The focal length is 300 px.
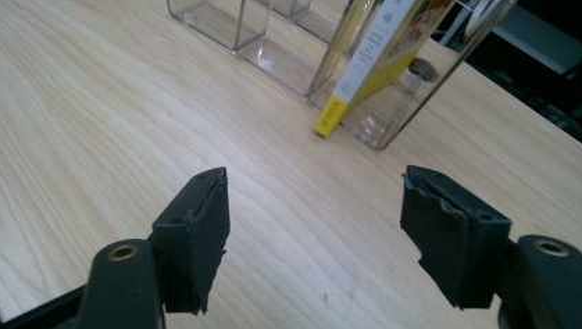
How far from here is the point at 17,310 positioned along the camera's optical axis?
0.450 feet

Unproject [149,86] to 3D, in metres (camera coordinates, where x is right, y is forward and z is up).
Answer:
(-0.109, 0.231, 0.060)

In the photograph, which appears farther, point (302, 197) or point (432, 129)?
point (432, 129)

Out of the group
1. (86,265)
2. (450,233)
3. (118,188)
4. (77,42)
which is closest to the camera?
(450,233)

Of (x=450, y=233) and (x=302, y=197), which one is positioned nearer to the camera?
(x=450, y=233)

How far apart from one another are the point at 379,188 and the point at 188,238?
0.20 m

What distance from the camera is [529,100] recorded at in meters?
1.62

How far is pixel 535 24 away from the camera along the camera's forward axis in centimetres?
148.4

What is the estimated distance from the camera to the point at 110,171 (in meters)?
0.18

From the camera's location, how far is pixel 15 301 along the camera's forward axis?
0.455 feet

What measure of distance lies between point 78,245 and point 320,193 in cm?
14.9

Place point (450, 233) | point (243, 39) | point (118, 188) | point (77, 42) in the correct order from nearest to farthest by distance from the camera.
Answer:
point (450, 233) < point (118, 188) < point (77, 42) < point (243, 39)

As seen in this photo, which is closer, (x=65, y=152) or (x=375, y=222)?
(x=65, y=152)

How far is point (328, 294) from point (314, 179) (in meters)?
0.08

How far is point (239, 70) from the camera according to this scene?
269mm

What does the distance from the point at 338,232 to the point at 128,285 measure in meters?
0.17

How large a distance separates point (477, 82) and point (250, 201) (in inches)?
13.57

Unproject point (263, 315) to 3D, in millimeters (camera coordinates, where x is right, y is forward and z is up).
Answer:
(-15, 164, -83)

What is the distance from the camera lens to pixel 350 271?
7.59 inches

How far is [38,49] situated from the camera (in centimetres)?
22.2

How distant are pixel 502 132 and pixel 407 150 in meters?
0.14

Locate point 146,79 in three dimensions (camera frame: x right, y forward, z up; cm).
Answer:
(-11.2, 23.3, 6.6)

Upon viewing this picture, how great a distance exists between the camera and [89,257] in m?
0.16
